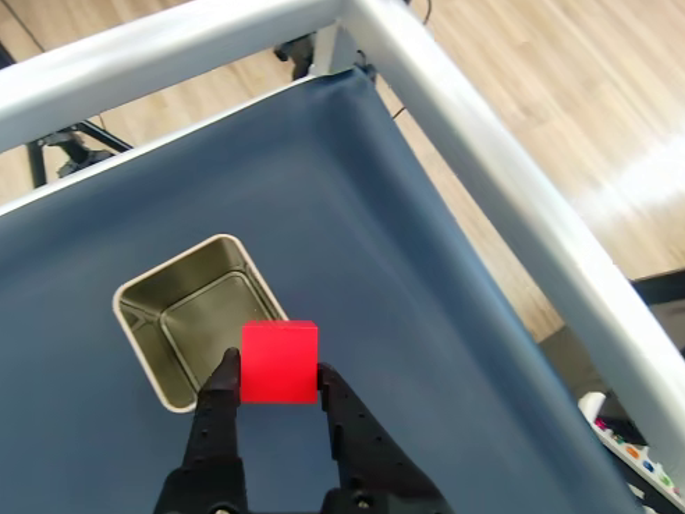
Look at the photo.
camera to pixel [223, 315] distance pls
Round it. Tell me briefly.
25 centimetres, roughly.
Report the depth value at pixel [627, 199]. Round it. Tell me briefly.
About 131 centimetres from the camera.
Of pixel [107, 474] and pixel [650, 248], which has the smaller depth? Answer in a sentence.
The nearer one is pixel [107, 474].
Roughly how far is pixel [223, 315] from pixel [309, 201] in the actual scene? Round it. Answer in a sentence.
My estimate is 12 centimetres.
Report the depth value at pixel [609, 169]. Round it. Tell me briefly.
134 centimetres from the camera.
